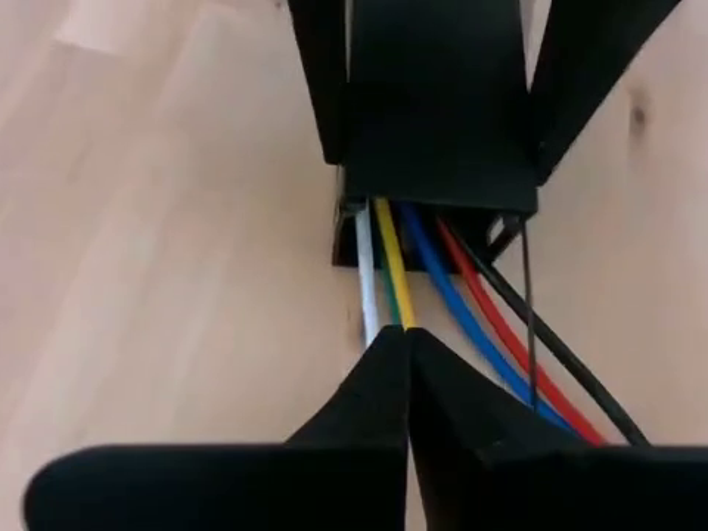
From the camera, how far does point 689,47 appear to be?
0.673 feet

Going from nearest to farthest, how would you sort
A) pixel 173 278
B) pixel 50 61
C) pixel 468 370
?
pixel 468 370 → pixel 173 278 → pixel 50 61

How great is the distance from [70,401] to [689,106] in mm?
253

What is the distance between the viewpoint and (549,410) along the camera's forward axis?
0.150 meters

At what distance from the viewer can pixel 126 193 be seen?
161 mm

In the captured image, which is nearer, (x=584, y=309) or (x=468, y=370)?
(x=468, y=370)

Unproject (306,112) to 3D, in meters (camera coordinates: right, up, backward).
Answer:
(-0.018, 0.056, -0.177)

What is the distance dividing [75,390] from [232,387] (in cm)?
4.5

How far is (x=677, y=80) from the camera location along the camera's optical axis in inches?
7.83

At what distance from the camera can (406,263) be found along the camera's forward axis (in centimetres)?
16.0

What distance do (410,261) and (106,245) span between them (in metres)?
0.099

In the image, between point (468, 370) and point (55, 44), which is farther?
point (55, 44)

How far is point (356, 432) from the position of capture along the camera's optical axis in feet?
0.200

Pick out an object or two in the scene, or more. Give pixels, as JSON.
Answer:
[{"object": "cables", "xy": [400, 266]}]

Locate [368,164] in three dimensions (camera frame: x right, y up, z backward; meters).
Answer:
(0.003, 0.024, -0.116)

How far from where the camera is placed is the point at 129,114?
0.171 metres

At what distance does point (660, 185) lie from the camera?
0.181 metres

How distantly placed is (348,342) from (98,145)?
110 mm
